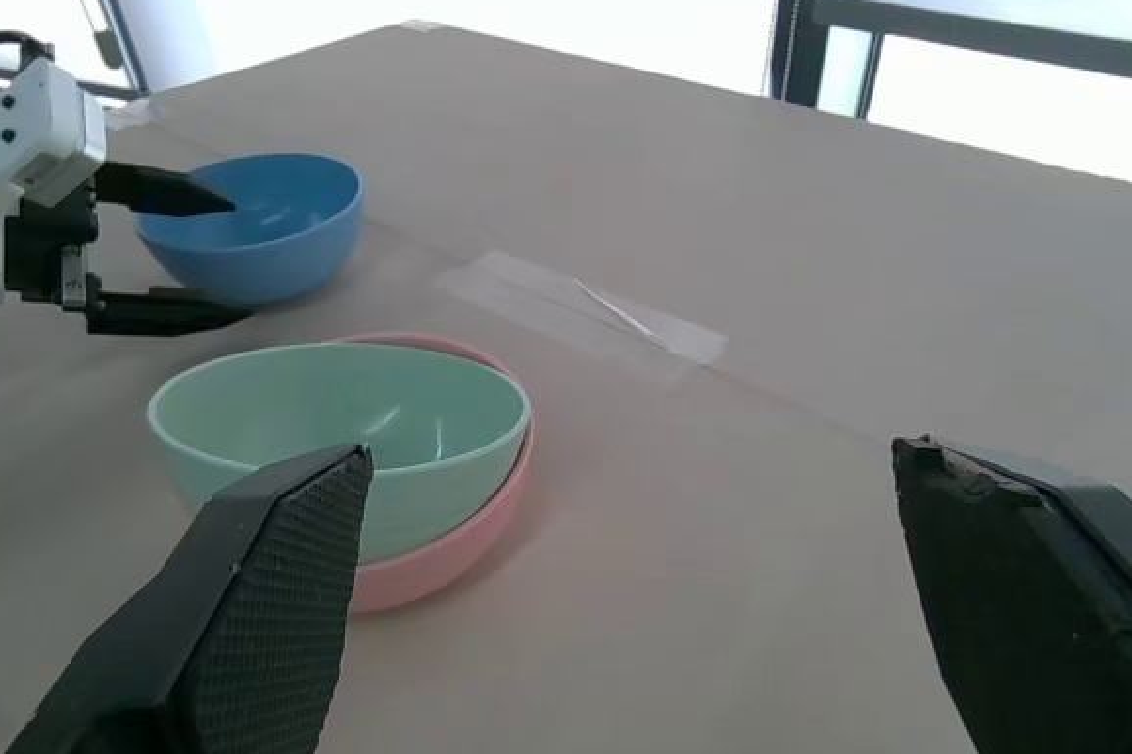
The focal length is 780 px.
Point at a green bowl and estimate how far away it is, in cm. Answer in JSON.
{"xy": [443, 420], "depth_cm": 34.3}
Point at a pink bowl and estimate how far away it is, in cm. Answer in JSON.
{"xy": [390, 582], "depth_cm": 27.2}
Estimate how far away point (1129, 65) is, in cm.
81.3
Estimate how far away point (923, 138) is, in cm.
64.0
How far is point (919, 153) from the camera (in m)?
0.618
